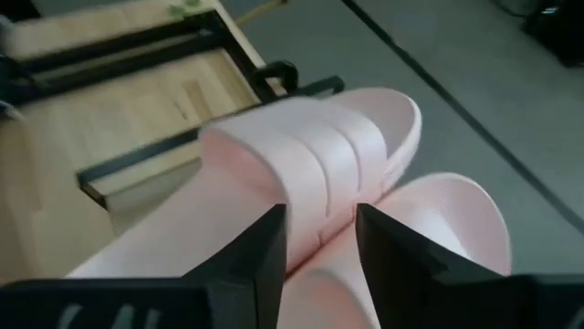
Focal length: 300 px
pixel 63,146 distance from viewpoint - 388 mm
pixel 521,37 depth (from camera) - 2075 mm
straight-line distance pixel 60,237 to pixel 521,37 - 2722 mm
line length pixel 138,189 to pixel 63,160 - 109 mm
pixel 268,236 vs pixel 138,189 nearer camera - pixel 268,236
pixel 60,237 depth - 332 mm
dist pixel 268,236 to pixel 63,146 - 437 mm
